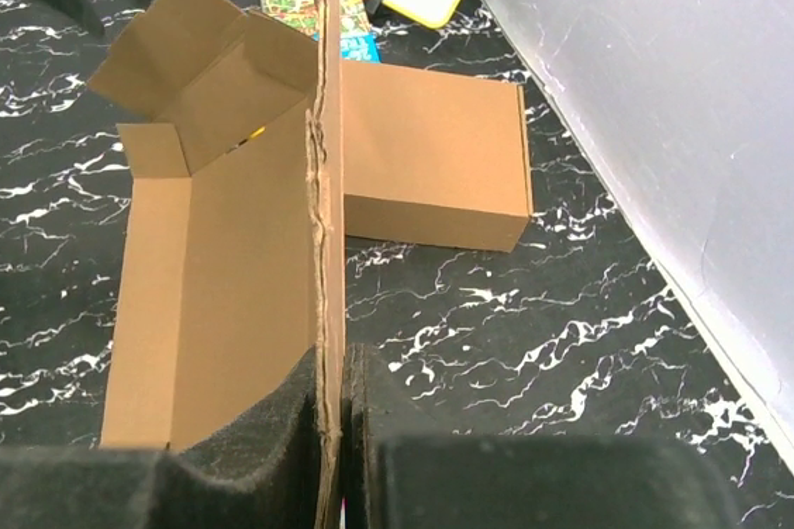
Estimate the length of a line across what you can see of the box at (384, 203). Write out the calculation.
Physical size ≈ 39.6 cm
Endpoints: (131, 211), (529, 199)
Apparent size = √((529 - 131)² + (211 - 199)²) = 398 px
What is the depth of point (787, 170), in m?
0.50
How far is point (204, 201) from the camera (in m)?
0.52
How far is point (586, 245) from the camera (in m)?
0.63
